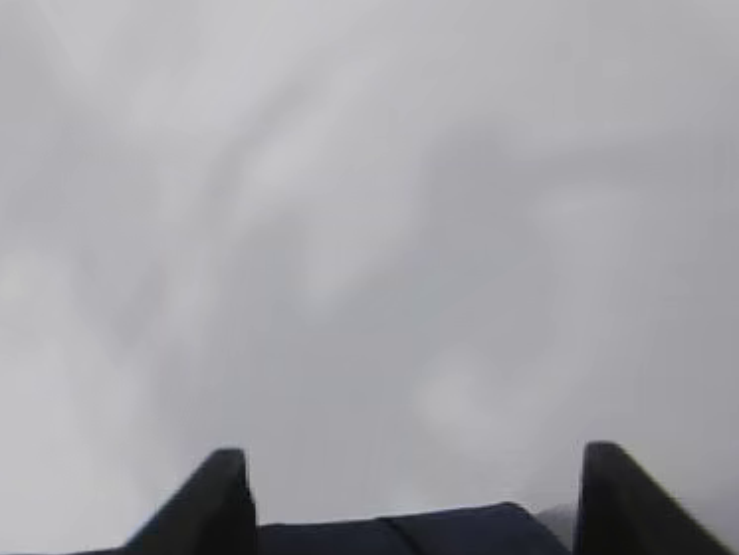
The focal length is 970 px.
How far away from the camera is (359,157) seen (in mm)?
367

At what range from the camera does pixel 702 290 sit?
261mm

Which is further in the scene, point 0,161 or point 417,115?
point 0,161

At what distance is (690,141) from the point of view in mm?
275

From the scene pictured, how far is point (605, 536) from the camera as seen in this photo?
0.333 feet

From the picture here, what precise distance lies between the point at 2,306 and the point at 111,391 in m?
0.121

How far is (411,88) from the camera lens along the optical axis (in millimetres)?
357

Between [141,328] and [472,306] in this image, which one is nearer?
[472,306]

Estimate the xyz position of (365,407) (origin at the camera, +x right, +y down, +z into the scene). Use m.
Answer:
(-0.001, 0.045, 0.332)

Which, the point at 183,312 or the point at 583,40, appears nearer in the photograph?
the point at 583,40

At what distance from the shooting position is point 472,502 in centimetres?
29.4

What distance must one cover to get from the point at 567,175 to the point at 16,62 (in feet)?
1.308

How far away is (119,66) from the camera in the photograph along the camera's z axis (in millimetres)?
502

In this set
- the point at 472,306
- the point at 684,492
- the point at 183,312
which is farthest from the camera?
the point at 183,312

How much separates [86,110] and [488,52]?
10.16 inches

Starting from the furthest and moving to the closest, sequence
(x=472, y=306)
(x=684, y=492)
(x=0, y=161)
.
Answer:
(x=0, y=161), (x=472, y=306), (x=684, y=492)

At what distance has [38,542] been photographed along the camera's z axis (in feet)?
1.451

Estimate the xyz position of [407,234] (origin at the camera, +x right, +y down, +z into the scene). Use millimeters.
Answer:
(13, -15, 340)

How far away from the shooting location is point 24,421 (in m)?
0.476

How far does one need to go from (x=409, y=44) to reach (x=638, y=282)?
140 millimetres

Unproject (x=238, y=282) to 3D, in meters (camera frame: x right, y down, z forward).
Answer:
(-0.053, 0.002, 0.395)

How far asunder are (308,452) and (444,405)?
6.2 cm

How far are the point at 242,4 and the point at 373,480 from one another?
9.12 inches
